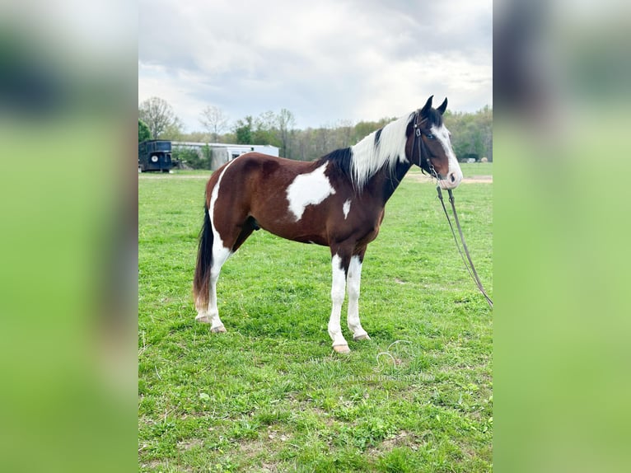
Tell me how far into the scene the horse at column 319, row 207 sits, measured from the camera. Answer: 328 centimeters.
